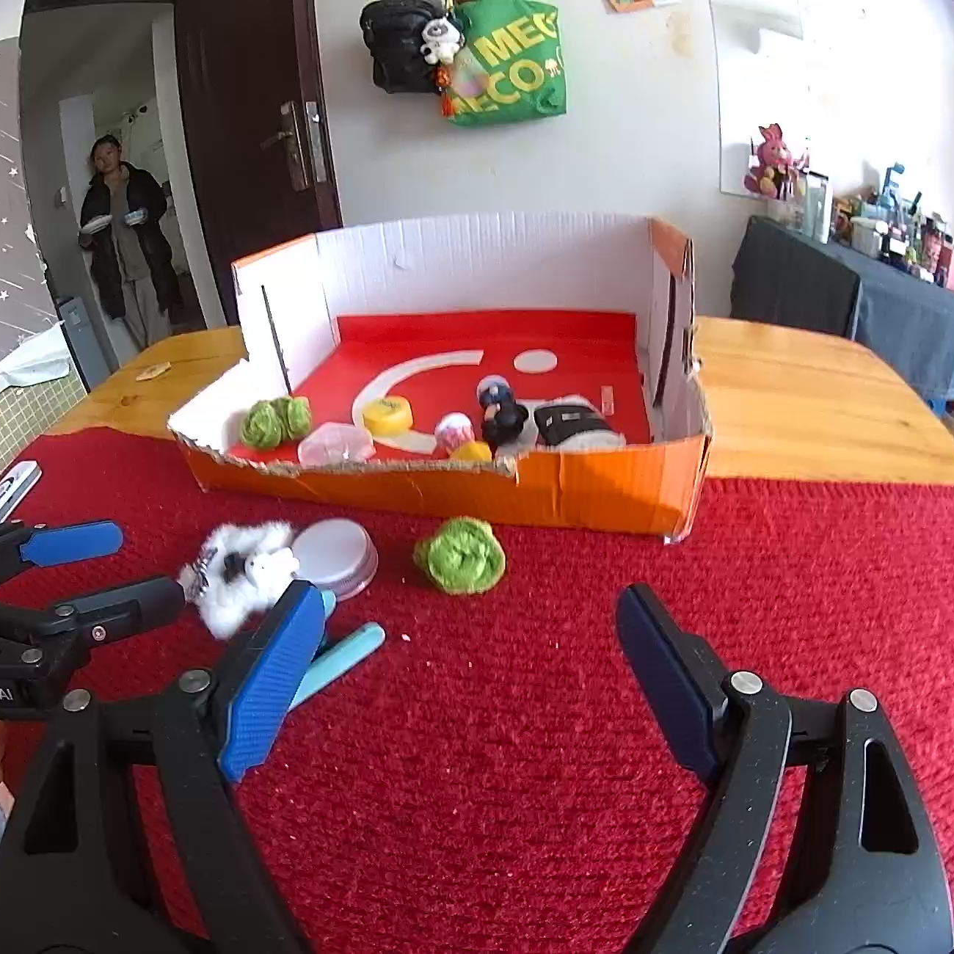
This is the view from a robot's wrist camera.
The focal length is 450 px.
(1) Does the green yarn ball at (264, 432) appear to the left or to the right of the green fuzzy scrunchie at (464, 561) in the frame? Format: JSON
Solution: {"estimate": "left"}
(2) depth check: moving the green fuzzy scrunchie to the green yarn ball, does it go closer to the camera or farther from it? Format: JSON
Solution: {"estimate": "farther"}
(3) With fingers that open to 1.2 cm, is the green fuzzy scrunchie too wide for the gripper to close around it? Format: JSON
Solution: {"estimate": true}
